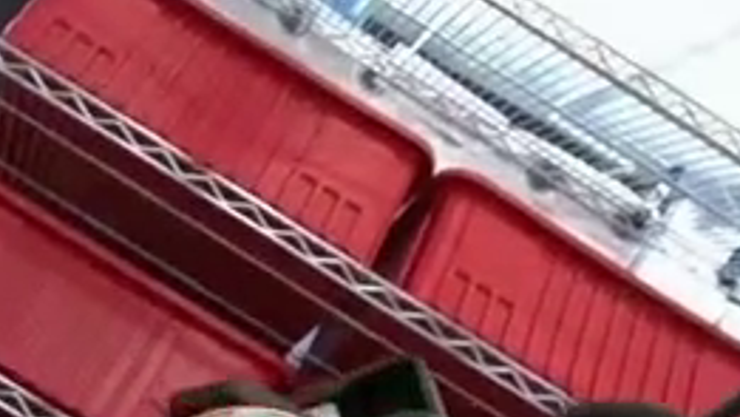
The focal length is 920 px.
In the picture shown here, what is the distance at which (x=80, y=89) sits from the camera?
101.3 cm

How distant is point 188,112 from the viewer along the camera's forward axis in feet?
3.606

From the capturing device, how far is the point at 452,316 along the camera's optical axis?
1137 millimetres

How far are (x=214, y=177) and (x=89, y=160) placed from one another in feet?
0.520

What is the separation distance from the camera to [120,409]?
3.597 ft

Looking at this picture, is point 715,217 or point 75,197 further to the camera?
point 715,217

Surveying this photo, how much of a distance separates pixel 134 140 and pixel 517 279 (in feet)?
1.664

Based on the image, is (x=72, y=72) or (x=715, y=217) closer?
(x=72, y=72)

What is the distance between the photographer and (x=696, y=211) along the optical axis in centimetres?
167.5

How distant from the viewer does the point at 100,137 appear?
3.354ft

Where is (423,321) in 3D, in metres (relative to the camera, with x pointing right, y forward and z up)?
(0.058, 1.083, -0.131)

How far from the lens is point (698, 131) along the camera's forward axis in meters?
1.202

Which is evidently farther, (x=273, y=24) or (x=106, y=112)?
(x=273, y=24)

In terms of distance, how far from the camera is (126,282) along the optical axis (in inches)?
44.87

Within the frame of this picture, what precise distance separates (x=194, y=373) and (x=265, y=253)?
191 mm

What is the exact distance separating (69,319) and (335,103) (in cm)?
43.1

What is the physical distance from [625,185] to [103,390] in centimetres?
96.3

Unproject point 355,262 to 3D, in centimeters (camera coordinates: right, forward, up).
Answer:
(-2.0, 108.4, -6.3)

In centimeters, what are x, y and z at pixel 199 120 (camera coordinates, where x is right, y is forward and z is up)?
(-20.4, 110.2, 10.5)

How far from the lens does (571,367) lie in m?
1.185

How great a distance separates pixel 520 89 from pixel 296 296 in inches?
27.09
